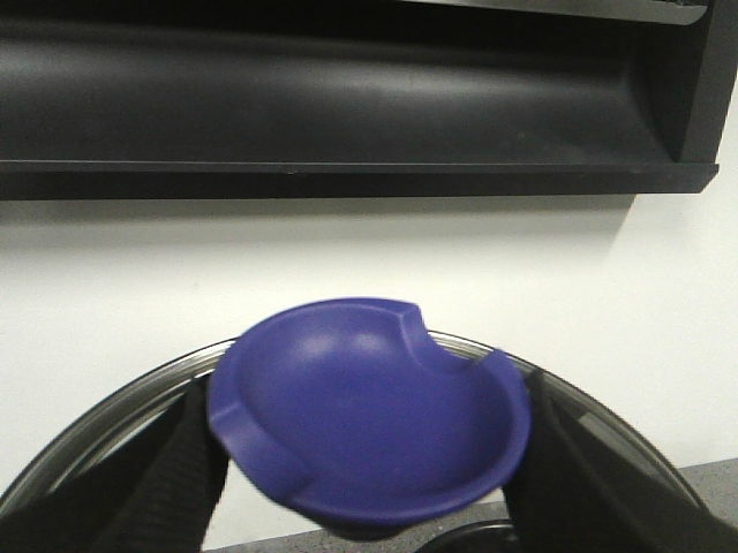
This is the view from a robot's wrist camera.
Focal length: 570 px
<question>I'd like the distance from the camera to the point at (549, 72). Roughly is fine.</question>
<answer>About 42 centimetres from the camera.</answer>
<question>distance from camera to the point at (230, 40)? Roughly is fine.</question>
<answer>Depth: 36 centimetres.</answer>
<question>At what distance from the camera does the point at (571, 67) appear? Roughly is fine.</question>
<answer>I'd say 43 centimetres.</answer>
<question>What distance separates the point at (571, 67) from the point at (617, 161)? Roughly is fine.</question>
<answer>Approximately 8 centimetres.</answer>
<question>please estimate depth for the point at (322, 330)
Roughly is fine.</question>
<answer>Its depth is about 12 centimetres.</answer>
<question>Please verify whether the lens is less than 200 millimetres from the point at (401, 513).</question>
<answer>Yes.</answer>
